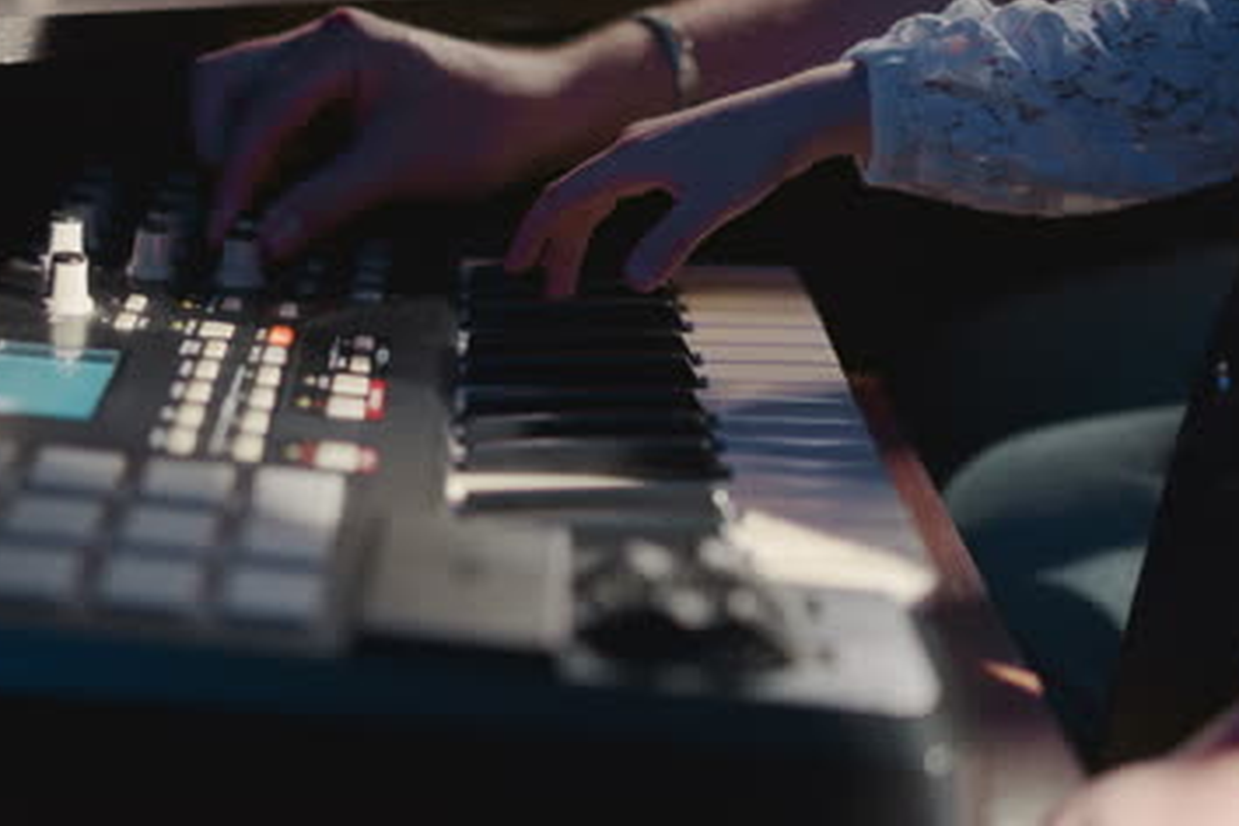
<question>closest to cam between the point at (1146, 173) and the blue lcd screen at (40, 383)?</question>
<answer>The nearer one is the blue lcd screen at (40, 383).</answer>
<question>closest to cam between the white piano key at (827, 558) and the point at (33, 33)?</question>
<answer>The nearer one is the white piano key at (827, 558).</answer>
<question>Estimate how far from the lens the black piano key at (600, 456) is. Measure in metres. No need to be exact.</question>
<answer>It's about 0.78 metres away.</answer>
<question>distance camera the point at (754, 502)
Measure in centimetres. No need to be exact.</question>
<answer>Roughly 77 centimetres.</answer>
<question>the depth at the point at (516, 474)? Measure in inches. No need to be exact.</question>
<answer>Its depth is about 30 inches.</answer>
